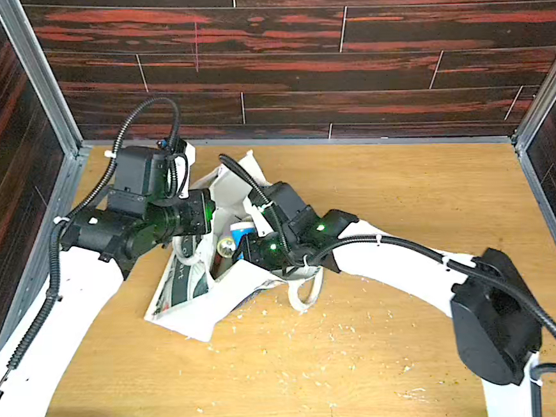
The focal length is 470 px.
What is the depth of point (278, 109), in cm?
115.5
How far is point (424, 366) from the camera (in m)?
0.863
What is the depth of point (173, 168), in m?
0.620
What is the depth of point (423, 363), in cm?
86.8
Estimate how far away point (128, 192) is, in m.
0.566
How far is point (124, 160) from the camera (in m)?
0.563
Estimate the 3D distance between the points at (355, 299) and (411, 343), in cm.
13.3
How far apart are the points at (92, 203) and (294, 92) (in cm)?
64.6
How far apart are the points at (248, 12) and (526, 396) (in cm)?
80.1
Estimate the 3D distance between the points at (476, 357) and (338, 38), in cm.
70.1
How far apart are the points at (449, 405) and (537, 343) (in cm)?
35.1
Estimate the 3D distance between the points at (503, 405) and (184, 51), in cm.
86.9
